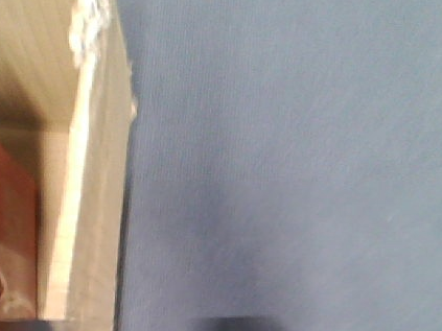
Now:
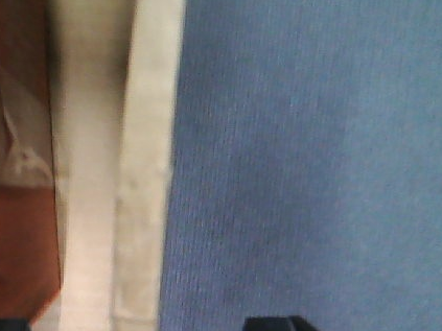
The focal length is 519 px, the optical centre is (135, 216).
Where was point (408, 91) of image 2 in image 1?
[300, 249]
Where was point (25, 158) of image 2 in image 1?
[12, 300]
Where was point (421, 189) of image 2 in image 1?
[315, 323]
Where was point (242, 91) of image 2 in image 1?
[179, 247]
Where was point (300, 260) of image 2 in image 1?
out of view
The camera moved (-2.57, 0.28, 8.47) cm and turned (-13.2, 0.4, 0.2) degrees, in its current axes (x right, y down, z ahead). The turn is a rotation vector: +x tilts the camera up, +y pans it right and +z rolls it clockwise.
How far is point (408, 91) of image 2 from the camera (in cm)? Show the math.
Match in image 1: (300, 249)
Lens distortion: small
Without the rotation = (300, 249) rotated by (13.2, -0.4, -0.2) degrees = (298, 128)
Shift in x = 298 - 408 = -110 px
Pixels from centre = 298 - 135 = 163 px
Depth = (focal length * move right - pixels from centre * move ahead) / shift = (519 * (-2.57) - 163 * 8.47) / (-110) = (-1333.83 - 1380.61) / (-110) = -2714.44 / (-110) = 24.7 cm
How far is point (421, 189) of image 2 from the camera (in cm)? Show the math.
Match in image 1: (315, 323)
Lens distortion: small
Without the rotation = (315, 323) rotated by (13.2, -0.4, -0.2) degrees = (308, 201)
Shift in x = 308 - 421 = -113 px
Pixels from centre = 308 - 135 = 173 px
Depth = (focal length * move right - pixels from centre * move ahead) / shift = (519 * (-2.57) - 173 * 8.47) / (-113) = (-1333.83 - 1465.31) / (-113) = -2799.14 / (-113) = 24.8 cm
